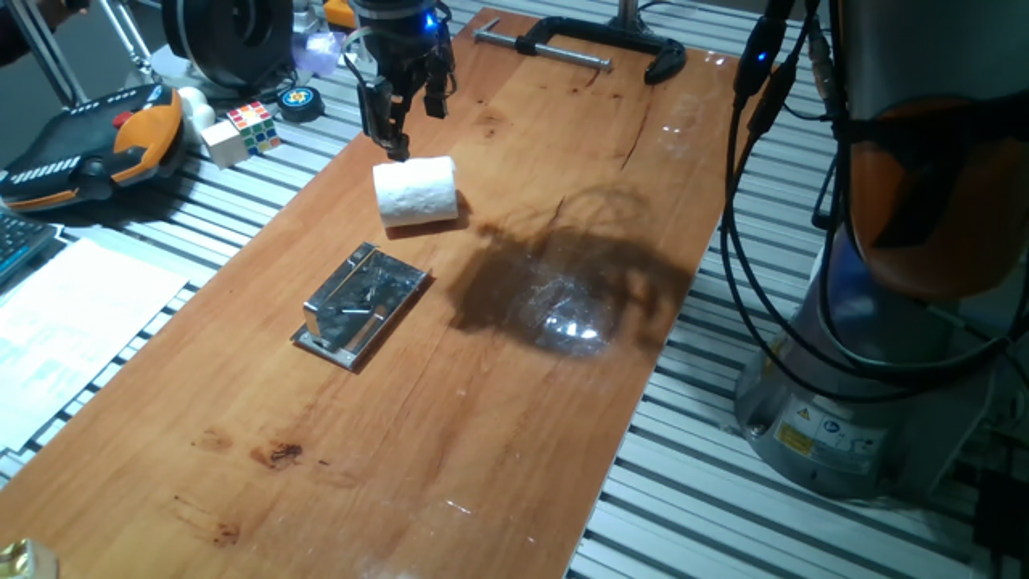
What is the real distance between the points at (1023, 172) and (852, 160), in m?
0.10
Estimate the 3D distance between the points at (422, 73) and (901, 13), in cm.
47.2
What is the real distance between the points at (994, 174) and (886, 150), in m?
0.06
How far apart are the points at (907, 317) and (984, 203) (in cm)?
9.9
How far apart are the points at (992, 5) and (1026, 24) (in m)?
0.02
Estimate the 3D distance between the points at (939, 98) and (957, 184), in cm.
5.4
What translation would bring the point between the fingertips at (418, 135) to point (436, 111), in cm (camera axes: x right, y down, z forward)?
1.8, -3.2, 2.1
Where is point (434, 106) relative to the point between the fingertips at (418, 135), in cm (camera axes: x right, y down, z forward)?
1.6, -3.7, 1.7
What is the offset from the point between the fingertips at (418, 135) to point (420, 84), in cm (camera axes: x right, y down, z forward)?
0.8, -4.4, -5.1
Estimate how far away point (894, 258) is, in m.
0.50
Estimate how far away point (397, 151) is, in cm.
79.3
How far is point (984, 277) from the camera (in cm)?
47.8
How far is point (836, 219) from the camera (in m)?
0.55
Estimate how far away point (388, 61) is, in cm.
72.4
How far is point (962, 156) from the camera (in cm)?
45.4
